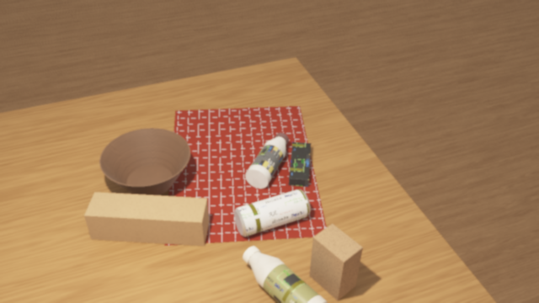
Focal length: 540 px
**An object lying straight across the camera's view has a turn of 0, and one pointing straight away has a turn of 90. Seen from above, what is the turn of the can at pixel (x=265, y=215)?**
About 24°

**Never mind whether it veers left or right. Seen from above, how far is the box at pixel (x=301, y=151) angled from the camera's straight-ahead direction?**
About 5°

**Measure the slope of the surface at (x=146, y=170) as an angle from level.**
About 1°

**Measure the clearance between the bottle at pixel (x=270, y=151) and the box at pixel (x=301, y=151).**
About 0.008 m

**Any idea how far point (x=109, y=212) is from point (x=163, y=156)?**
About 0.212 m

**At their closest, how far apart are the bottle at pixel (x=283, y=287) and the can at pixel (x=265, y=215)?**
About 0.040 m

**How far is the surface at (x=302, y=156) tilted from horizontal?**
About 0°

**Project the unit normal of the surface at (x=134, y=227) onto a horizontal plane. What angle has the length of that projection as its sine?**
About 90°

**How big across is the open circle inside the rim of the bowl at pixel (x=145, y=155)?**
About 0.169 m

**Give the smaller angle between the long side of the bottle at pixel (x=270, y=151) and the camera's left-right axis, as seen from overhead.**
About 68°

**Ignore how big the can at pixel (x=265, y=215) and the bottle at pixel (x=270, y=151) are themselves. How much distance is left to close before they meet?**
About 0.053 m

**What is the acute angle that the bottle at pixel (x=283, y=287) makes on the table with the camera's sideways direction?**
About 48°

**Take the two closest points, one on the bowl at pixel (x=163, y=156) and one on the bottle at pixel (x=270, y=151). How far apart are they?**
About 0.115 m

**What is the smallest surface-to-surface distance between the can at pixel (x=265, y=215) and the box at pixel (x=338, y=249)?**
About 0.097 m

